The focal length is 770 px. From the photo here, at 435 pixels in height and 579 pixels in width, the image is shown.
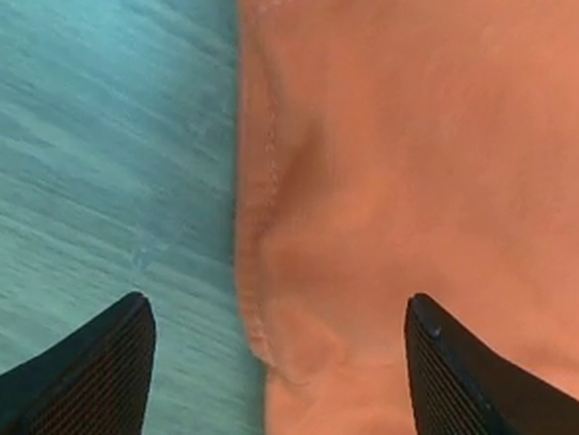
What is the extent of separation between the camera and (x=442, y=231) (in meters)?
0.19

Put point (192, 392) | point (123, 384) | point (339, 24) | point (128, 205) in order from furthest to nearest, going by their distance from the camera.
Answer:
point (192, 392)
point (128, 205)
point (339, 24)
point (123, 384)

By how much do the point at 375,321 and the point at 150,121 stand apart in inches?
2.92

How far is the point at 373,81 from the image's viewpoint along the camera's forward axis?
169 millimetres

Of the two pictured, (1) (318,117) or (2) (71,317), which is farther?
(2) (71,317)

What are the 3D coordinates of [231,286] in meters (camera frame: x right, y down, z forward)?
(-0.015, 0.018, 0.200)

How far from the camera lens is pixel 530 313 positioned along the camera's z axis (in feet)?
0.64

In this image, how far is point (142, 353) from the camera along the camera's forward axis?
0.437 feet

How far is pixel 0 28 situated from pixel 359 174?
8.6 centimetres

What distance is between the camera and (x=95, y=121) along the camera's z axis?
179mm

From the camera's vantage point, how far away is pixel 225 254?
195 millimetres

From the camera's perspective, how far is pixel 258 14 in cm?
16.5

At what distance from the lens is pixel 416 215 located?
0.603 ft

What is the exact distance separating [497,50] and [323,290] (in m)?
0.07

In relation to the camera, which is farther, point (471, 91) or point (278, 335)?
point (278, 335)

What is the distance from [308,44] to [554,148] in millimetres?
62

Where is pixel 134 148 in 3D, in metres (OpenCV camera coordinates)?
(-0.036, -0.016, 0.182)

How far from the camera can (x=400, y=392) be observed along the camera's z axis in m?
0.21

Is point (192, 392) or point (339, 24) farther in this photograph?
point (192, 392)

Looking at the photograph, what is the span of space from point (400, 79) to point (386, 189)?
27 millimetres

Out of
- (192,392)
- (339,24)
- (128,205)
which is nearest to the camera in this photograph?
(339,24)

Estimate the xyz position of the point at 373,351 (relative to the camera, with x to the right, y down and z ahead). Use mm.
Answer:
(22, 35, 200)

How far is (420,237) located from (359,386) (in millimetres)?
48
